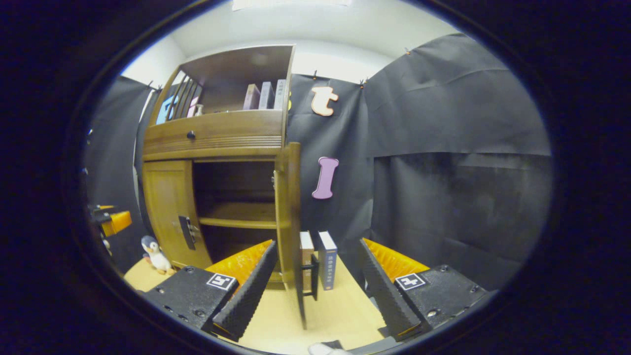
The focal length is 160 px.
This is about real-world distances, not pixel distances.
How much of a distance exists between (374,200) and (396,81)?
928 millimetres

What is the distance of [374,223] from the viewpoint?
1.035m

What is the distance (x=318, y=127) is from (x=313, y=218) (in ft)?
2.231

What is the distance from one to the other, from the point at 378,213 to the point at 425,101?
32.76 inches

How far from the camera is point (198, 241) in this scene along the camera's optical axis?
1.256 ft

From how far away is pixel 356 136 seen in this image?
1.077m

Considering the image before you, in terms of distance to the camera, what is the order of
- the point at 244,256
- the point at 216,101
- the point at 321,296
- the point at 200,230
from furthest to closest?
the point at 216,101 → the point at 321,296 → the point at 200,230 → the point at 244,256

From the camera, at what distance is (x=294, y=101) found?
0.934 meters

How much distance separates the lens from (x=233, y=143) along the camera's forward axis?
1.253 ft

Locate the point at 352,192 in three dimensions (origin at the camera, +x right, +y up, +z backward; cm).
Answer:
(25.0, -8.9, -107.9)

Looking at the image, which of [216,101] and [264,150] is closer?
[264,150]

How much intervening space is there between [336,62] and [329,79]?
0.905 ft

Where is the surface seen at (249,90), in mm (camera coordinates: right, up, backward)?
(-311, 481, -574)

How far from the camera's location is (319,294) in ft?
1.597

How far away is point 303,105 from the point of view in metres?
0.954

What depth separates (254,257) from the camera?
10.7 centimetres

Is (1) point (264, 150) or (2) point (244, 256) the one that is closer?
(2) point (244, 256)

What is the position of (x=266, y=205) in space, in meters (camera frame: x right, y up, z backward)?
(-0.213, -0.120, -0.650)

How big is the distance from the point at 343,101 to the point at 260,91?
0.650 metres

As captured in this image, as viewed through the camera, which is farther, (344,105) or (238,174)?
(344,105)

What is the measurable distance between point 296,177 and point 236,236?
85.4 cm

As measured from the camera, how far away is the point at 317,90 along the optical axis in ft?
3.218

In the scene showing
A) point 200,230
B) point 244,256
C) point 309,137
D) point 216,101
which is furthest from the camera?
point 309,137
